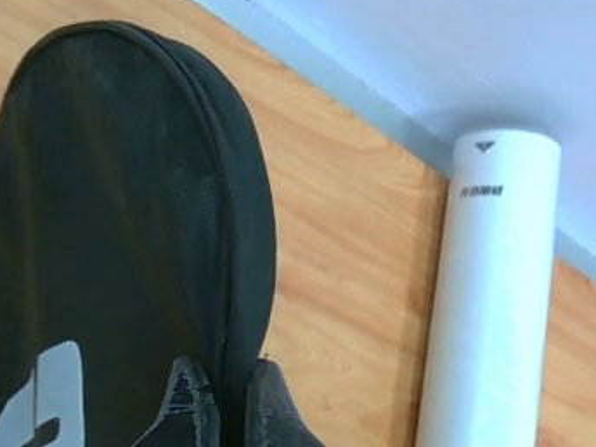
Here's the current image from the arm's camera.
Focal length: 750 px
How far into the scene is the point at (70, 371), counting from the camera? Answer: approx. 0.185m
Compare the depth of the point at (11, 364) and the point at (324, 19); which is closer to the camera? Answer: the point at (11, 364)
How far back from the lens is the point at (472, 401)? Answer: approx. 0.424m
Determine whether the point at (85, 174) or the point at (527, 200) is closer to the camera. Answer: the point at (85, 174)
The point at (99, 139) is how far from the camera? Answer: approx. 0.184m
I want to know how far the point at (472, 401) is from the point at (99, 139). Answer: approx. 0.306m
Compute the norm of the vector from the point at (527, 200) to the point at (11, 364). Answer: approx. 0.329m
